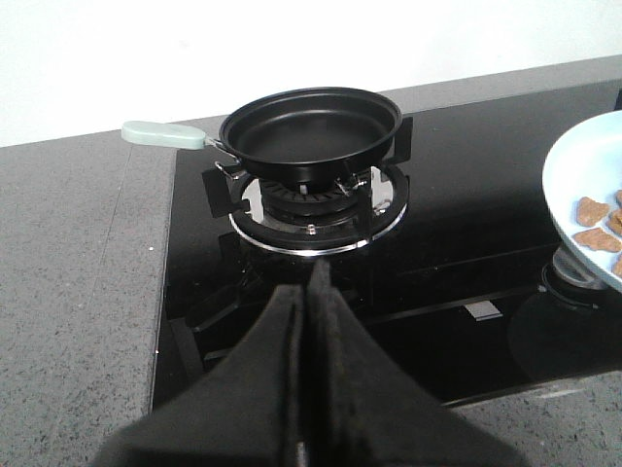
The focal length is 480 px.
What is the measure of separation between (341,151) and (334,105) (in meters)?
0.069

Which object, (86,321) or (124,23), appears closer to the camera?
(86,321)

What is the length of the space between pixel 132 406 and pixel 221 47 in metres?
0.483

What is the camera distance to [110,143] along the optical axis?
64.4 cm

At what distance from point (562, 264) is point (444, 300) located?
0.299 ft

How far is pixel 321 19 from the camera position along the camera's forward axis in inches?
25.55

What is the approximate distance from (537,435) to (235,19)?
56.8 cm

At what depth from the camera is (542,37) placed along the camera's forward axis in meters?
0.727

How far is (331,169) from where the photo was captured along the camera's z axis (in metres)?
0.368

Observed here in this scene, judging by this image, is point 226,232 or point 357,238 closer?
point 357,238

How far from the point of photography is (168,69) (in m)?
0.649

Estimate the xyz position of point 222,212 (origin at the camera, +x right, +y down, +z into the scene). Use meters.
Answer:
(-0.084, 0.001, 0.444)

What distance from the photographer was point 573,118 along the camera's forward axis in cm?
58.9

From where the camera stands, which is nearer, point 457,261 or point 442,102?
point 457,261

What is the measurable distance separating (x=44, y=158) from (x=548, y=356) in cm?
61.2

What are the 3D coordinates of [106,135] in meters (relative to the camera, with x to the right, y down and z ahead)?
(-0.285, -0.106, 0.666)

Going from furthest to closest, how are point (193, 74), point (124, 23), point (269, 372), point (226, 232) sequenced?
1. point (193, 74)
2. point (124, 23)
3. point (226, 232)
4. point (269, 372)

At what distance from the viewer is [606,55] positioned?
766 mm

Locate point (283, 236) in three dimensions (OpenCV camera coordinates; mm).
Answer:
(-25, 22, 414)

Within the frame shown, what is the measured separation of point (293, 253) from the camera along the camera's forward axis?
408 millimetres

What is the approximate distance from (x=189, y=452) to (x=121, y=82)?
67.2 cm

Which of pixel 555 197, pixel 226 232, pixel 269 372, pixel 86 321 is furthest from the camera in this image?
pixel 226 232

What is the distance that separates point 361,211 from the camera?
16.22 inches
